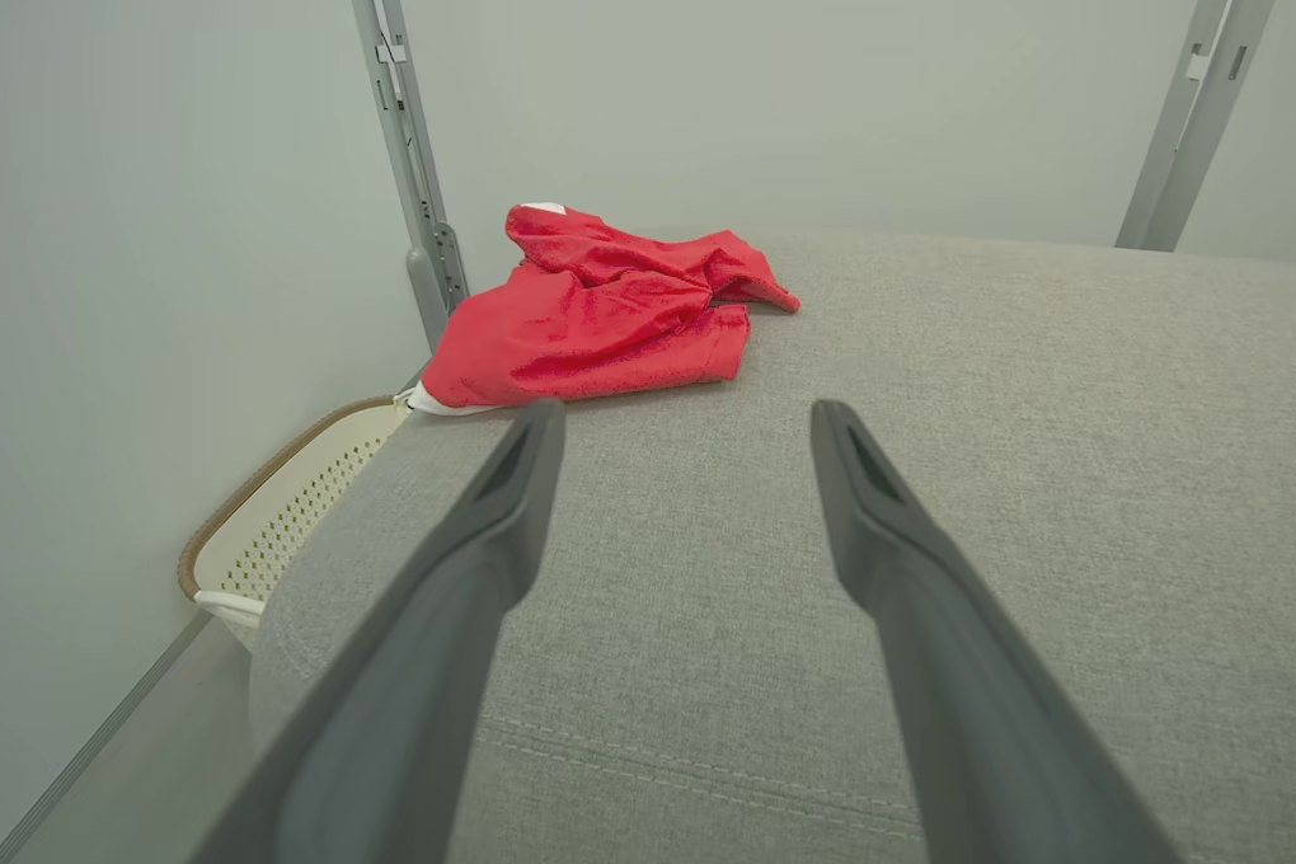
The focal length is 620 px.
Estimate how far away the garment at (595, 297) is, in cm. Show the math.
Actual span ≈ 20.2 cm
Endpoints: (455, 312), (773, 278)
Apparent span = √((773 − 455)² + (312 − 278)²) = 320 px
Depth = focal length × actual span ÷ apparent span = 620 × 20.2 ÷ 320 = 39.1 cm
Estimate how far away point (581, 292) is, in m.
0.392
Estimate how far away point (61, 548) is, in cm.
44.3
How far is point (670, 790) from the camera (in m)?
0.218
